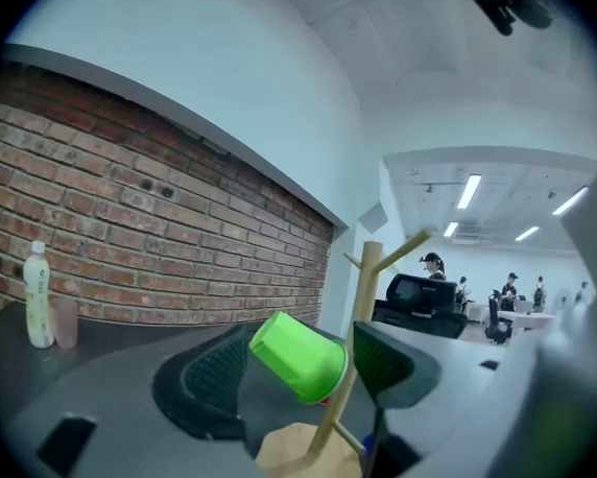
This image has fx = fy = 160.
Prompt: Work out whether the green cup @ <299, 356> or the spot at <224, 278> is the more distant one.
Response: The spot at <224, 278>

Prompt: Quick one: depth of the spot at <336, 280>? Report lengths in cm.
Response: 111.9 centimeters

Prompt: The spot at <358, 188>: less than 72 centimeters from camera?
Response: No

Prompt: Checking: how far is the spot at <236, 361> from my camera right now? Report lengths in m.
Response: 0.067 meters

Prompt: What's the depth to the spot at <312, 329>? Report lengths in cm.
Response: 73.2 centimeters

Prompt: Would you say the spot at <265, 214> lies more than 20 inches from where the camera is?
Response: Yes

